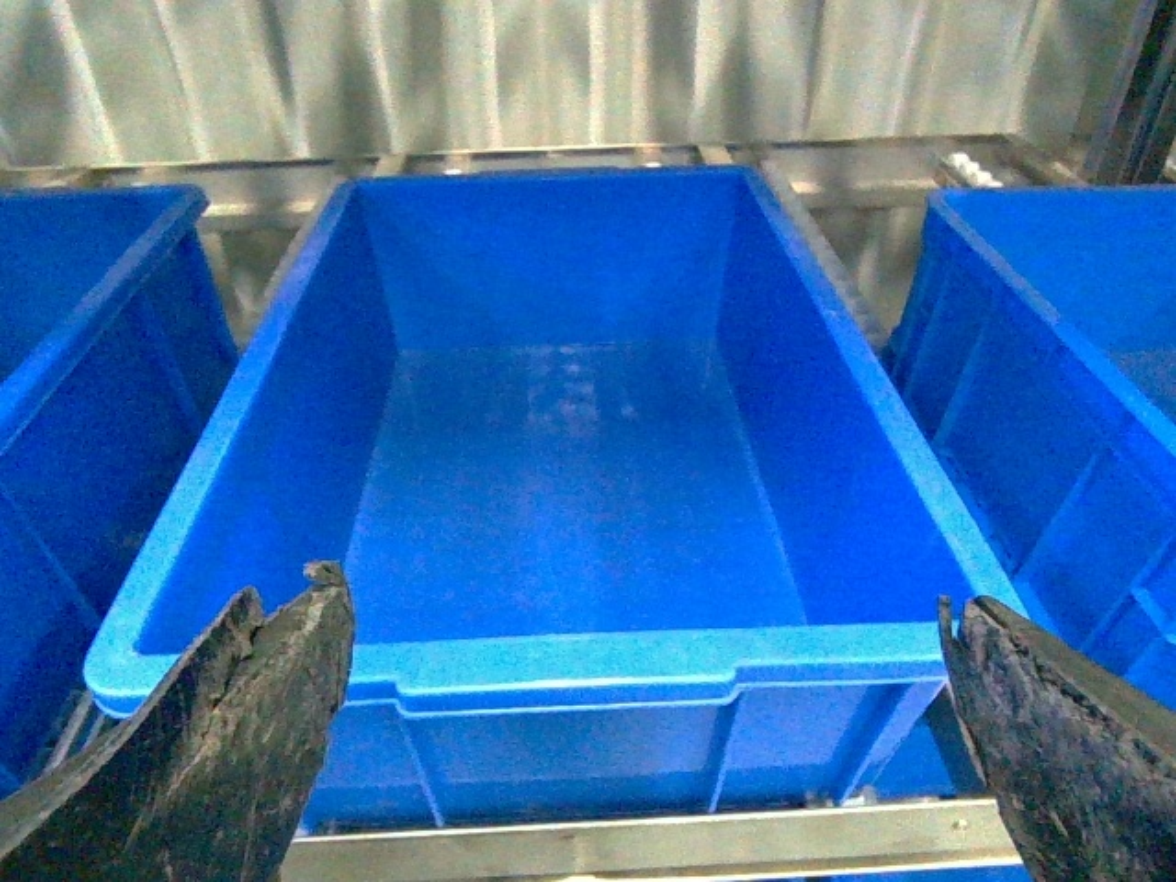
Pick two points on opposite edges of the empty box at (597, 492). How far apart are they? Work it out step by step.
Physical span: about 35.2 cm
Opposite edges: (164, 511), (946, 477)
Span in pixels = sqrt((946 - 164)^2 + (511 - 477)^2) = 783 px
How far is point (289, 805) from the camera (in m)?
0.087
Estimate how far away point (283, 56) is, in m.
1.012
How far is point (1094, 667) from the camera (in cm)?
8.1
